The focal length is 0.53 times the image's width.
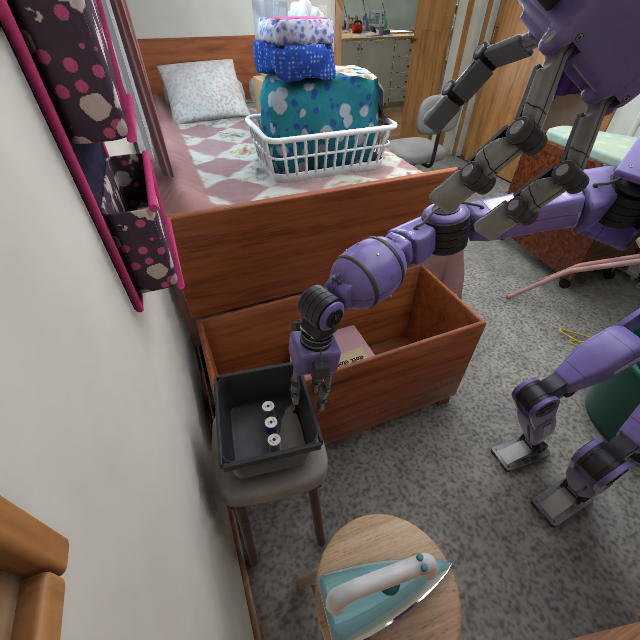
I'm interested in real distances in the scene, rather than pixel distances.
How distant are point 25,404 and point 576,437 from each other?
5.888 feet

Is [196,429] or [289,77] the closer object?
[196,429]

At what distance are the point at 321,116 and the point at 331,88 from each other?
10.5 centimetres

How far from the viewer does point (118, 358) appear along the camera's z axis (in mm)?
422

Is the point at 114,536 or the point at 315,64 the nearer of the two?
the point at 114,536

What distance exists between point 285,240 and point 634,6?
978mm

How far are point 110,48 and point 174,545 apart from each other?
26.12 inches

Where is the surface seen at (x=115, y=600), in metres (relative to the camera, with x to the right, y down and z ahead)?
(-0.146, 0.200, 0.253)

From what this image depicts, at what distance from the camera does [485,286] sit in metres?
2.191

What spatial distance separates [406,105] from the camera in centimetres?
413.8

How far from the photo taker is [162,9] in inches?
93.58

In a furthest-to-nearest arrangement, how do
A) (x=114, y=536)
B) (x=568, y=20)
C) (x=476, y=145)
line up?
1. (x=476, y=145)
2. (x=114, y=536)
3. (x=568, y=20)

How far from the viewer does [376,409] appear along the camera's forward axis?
1335 mm

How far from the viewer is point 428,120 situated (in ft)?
1.165

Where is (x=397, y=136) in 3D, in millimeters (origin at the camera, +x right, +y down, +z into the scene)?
(972, -2301, 4448)

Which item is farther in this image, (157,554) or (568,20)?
(157,554)

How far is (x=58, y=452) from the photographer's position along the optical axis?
23.2cm

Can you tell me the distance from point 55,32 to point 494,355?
6.165 feet

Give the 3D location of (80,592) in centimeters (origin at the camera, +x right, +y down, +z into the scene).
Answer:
(-14.4, 16.4, 21.3)

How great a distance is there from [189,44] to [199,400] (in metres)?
2.578

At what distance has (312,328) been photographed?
26.52 inches

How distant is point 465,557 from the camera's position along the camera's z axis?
1143 millimetres

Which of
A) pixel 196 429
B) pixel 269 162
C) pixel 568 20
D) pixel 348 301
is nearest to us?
pixel 568 20
